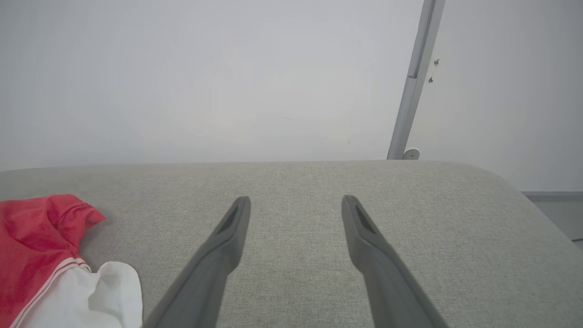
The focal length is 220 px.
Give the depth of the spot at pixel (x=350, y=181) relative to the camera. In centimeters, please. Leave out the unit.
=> 33.5
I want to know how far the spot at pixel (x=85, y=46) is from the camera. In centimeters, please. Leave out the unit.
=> 43.6
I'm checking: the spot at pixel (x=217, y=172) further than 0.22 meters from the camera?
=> yes
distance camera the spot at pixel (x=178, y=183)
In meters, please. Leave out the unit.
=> 0.348
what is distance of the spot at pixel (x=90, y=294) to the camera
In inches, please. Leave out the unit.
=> 7.7
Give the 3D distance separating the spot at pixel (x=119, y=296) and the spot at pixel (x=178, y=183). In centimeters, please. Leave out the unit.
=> 17.0
